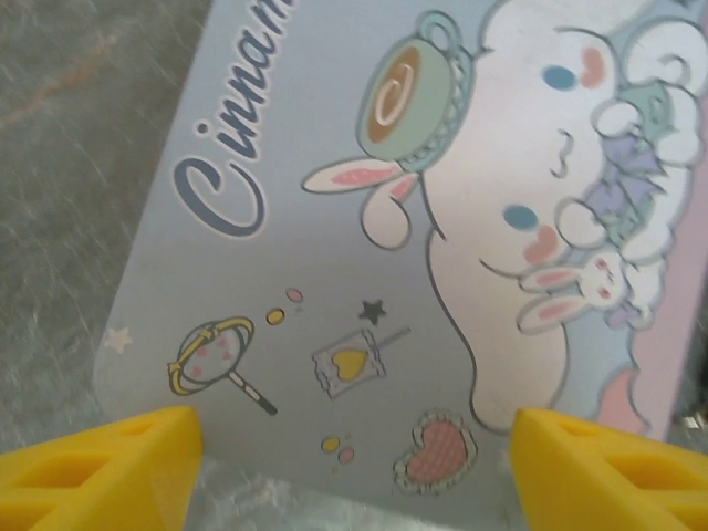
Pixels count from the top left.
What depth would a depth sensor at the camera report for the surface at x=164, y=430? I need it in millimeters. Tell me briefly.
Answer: Estimated at 79 millimetres.
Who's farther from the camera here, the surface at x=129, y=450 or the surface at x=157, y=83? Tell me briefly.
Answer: It's the surface at x=157, y=83.
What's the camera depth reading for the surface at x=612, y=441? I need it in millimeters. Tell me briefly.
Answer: I'd estimate 73 millimetres.
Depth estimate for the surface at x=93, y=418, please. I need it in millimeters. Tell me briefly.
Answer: Roughly 168 millimetres.
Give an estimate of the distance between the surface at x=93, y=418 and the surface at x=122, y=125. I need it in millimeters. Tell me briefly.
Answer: Best guess: 117 millimetres.
